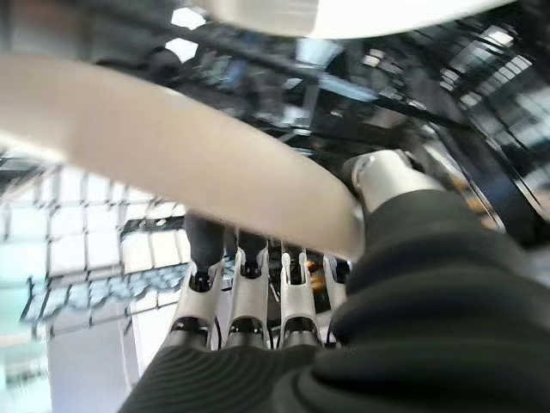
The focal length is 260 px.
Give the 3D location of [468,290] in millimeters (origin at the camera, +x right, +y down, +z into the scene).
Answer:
(33, 13, 43)

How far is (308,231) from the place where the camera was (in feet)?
0.258

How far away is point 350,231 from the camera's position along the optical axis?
83 mm

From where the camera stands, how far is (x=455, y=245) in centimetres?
5.0

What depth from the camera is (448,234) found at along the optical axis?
0.166 ft

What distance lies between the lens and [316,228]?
0.260 ft

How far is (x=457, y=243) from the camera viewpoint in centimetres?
5.0

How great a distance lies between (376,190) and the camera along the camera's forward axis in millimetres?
75

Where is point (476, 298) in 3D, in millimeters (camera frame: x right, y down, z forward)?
(34, 15, 43)

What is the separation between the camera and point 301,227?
0.256 feet

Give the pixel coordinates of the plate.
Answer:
(172, 156)
